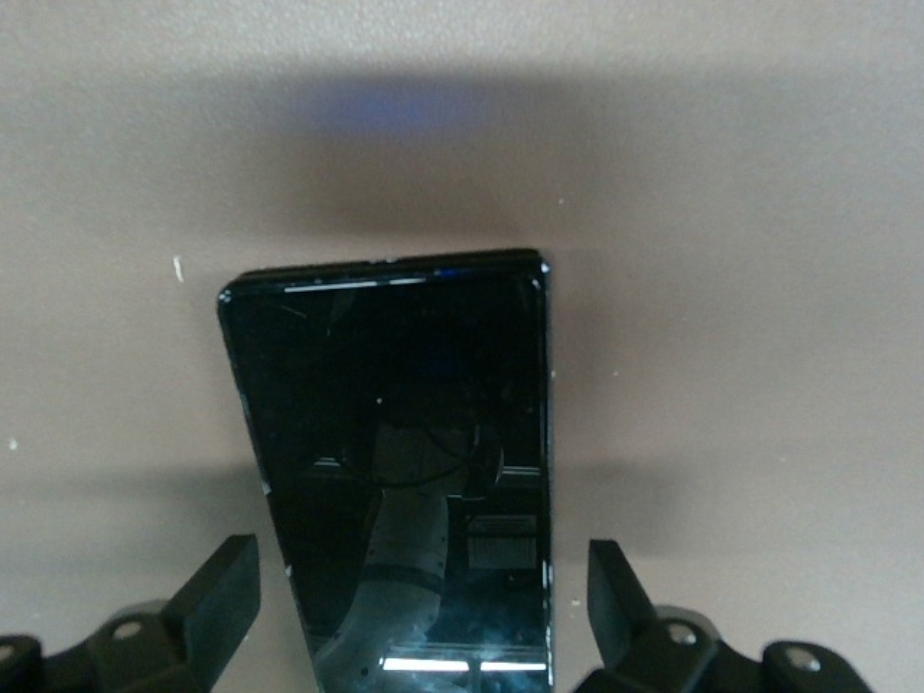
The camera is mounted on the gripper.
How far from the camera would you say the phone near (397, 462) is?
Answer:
13.3 cm.
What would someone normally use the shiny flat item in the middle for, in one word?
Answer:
Communication
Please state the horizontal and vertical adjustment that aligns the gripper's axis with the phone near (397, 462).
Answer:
0.6 cm left / 3.6 cm up.
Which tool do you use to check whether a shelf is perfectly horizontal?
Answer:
A spirit level
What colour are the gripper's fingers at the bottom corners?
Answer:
Black
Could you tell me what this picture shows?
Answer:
A dark, glossy smartphone lies on a plain surface, with the two fingers of a gripper on either side of it.
